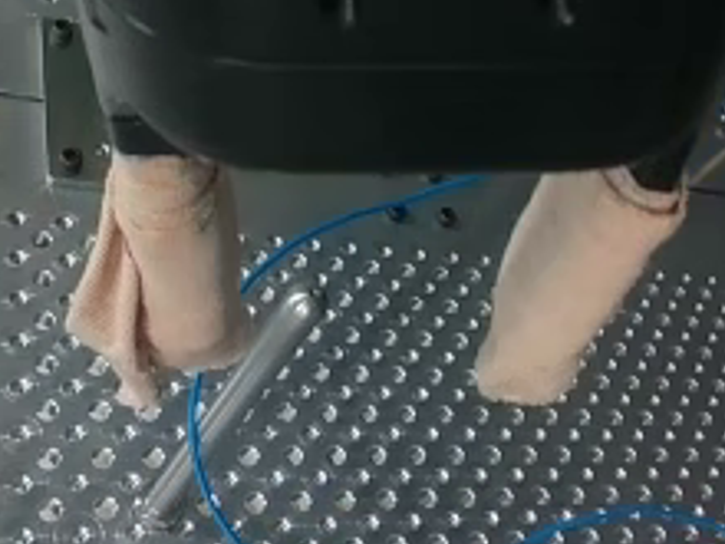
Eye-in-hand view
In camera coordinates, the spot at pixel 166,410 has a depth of four hundred five millimetres.
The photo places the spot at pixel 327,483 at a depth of four hundred twenty millimetres.
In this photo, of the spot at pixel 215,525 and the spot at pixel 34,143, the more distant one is the spot at pixel 34,143.
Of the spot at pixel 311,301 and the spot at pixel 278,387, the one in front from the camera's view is the spot at pixel 311,301.
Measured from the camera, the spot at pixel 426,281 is five hundred seven millimetres away.
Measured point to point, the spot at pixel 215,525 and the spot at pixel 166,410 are fifty-one millimetres apart.
